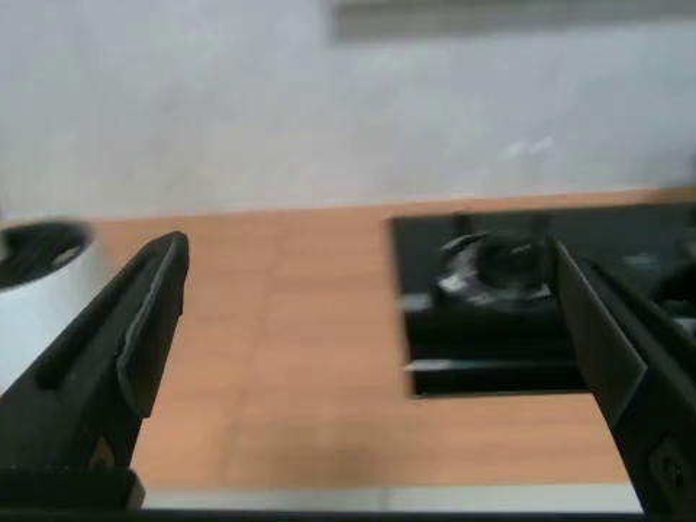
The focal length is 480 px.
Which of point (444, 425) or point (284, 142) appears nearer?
point (444, 425)

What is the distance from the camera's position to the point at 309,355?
0.594 m

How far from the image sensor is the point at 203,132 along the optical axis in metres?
0.869

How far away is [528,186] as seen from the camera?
0.957m

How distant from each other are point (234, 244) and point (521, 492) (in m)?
0.580

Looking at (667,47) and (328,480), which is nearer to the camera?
(328,480)

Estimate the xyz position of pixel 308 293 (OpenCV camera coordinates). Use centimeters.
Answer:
(-6.0, 4.9, 70.5)

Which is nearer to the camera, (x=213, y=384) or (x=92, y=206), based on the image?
(x=213, y=384)

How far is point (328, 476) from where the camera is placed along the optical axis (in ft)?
1.513

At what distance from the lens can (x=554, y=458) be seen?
1.552ft

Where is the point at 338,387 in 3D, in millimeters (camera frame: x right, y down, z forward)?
(-12, 148, 550)

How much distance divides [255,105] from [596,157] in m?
0.655

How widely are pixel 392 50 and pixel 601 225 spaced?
0.470m

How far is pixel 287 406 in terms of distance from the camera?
20.88 inches

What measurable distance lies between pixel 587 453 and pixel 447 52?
0.634m

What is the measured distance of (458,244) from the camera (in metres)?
0.782

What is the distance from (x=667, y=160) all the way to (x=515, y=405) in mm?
695

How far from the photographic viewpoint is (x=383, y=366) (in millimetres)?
577

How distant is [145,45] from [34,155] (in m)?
0.331

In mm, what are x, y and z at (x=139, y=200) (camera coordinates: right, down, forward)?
(-426, -123, 950)

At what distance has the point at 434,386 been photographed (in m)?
0.548
